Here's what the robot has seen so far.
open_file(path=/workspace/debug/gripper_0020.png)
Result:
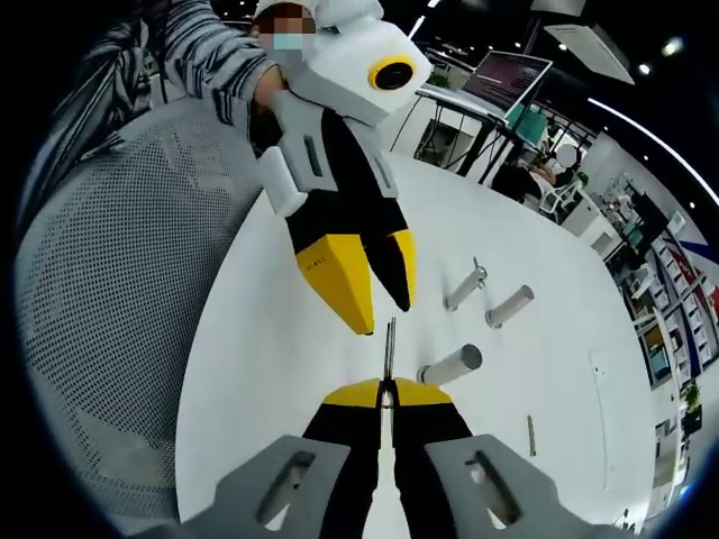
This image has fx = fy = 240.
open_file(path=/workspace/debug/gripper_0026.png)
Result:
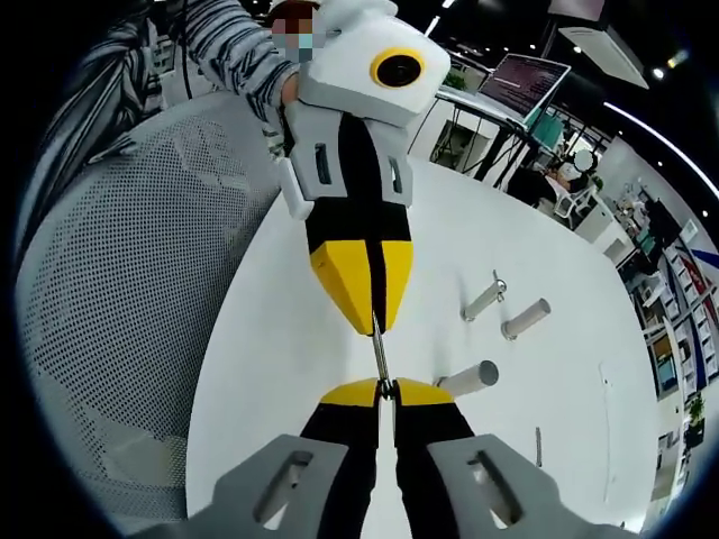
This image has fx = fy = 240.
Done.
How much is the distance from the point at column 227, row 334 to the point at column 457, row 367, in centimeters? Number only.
21.0
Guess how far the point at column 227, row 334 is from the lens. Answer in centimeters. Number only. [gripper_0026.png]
16.9
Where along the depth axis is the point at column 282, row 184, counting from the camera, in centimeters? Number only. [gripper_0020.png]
9.1
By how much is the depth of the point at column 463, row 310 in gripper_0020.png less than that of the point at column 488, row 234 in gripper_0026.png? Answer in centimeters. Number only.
10.4
